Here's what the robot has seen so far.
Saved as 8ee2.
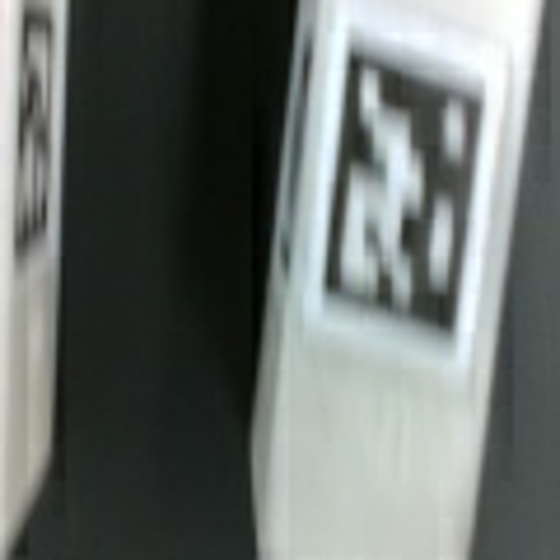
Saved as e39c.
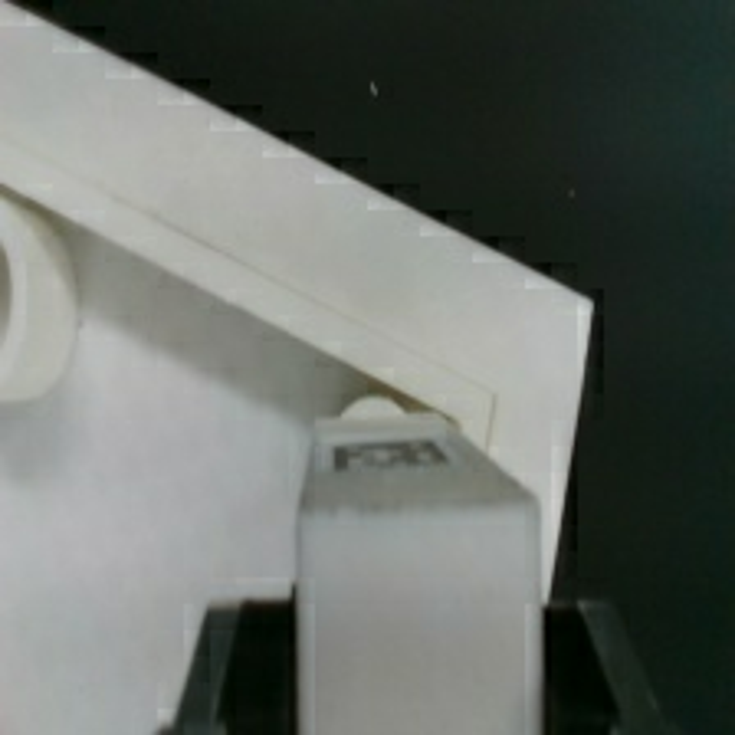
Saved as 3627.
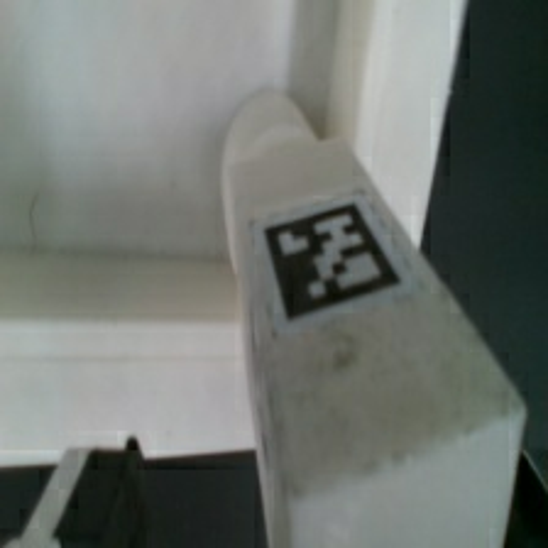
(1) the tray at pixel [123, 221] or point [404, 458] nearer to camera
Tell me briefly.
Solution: Point [404, 458], by the look of it.
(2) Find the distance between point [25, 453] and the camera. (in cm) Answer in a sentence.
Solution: Point [25, 453] sits about 12.0 centimeters away.
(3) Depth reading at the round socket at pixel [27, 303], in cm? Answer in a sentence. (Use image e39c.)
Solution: The round socket at pixel [27, 303] sits about 14.2 centimeters away.
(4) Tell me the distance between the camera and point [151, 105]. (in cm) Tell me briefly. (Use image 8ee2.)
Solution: Depth: 12.6 centimeters.
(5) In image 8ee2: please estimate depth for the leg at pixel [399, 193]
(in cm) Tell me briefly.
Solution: Maybe 10.1 centimeters.
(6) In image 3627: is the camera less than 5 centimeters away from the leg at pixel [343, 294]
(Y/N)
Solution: N.
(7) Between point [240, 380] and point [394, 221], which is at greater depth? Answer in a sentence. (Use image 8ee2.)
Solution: Point [240, 380] is more distant.
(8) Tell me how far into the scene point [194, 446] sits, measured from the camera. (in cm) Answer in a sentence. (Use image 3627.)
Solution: Point [194, 446] sits about 13.1 centimeters away.
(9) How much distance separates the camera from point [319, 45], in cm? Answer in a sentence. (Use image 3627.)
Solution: That's 12.9 centimeters.
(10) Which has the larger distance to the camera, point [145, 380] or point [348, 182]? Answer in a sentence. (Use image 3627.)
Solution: Point [145, 380] is deeper.
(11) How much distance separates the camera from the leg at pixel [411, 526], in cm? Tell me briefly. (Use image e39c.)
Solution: Estimated at 6.7 centimeters.
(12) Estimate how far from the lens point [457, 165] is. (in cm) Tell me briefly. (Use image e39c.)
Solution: Roughly 16.2 centimeters.
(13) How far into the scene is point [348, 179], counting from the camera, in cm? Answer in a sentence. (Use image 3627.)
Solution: Point [348, 179] sits about 8.7 centimeters away.
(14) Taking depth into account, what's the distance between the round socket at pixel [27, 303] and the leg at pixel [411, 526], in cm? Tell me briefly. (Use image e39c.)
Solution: About 12.7 centimeters.
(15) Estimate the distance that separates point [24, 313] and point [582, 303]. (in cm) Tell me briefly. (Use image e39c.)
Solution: 14.8 centimeters or so.
